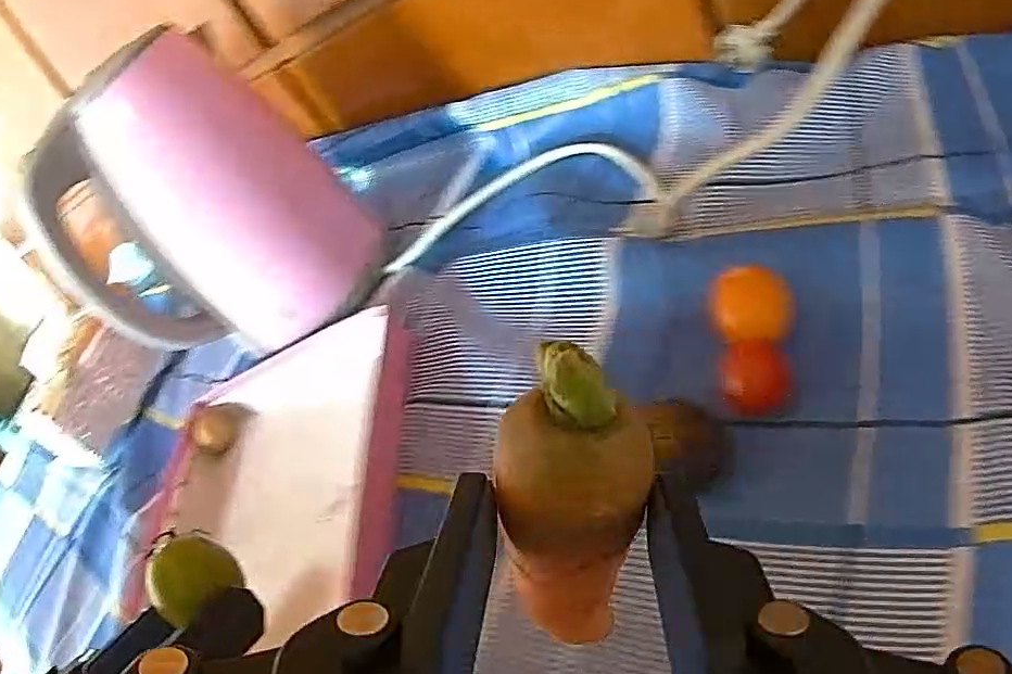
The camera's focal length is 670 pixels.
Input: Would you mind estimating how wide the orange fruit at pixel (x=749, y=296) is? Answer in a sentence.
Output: I'd put it at 3.5 cm.
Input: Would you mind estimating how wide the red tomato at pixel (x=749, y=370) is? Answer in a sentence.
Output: I'd put it at 2.8 cm.
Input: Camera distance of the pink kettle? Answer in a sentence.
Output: The depth is 35.7 cm.
